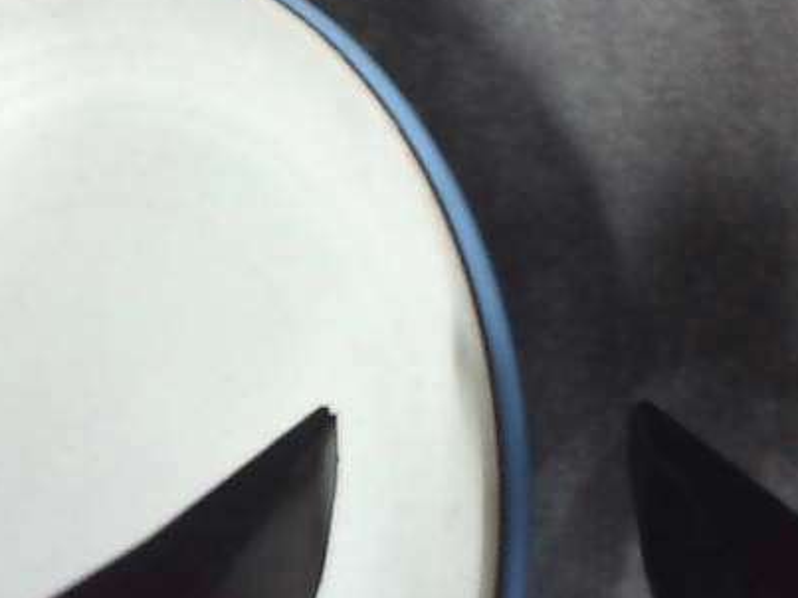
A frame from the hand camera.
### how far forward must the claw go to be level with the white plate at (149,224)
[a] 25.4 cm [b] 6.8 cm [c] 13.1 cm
[b] 6.8 cm

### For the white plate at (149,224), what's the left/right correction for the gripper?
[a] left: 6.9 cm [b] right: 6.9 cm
[a] left: 6.9 cm

